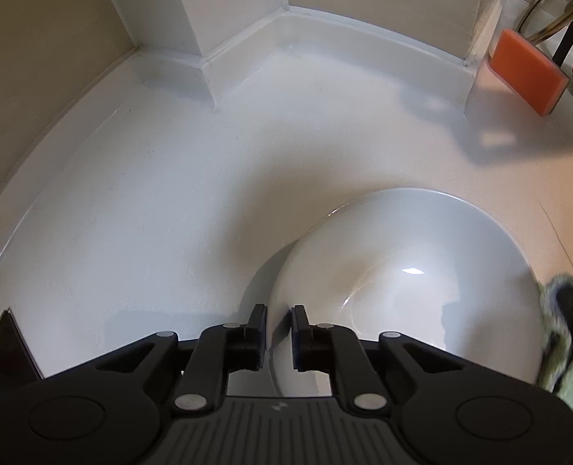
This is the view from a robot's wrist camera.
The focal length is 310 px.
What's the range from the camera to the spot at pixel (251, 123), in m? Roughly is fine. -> Approximately 0.30 m.
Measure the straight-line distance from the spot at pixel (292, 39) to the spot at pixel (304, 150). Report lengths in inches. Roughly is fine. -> About 7 in.
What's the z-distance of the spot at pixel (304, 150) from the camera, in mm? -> Estimated at 279 mm.
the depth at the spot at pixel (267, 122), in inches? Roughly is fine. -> Roughly 12 in.
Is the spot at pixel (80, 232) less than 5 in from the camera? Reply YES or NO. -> NO
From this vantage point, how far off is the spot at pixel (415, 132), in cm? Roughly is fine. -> Somewhere near 27 cm.
